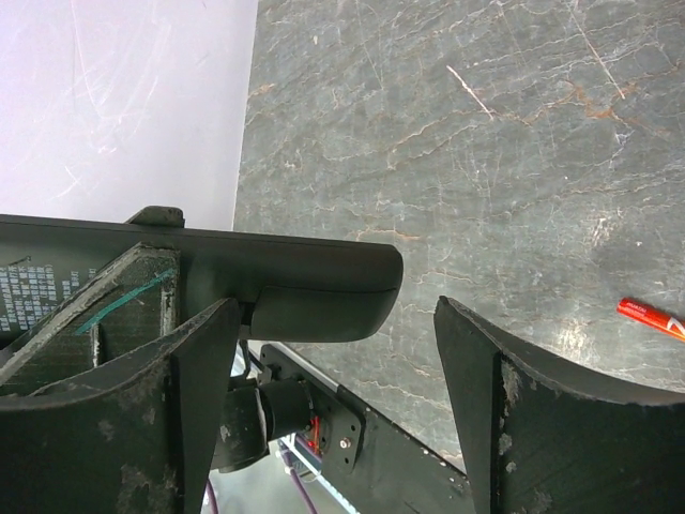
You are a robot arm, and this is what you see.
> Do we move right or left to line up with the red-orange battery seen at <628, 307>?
Right.
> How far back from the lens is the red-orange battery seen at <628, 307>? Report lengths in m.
0.254 m.
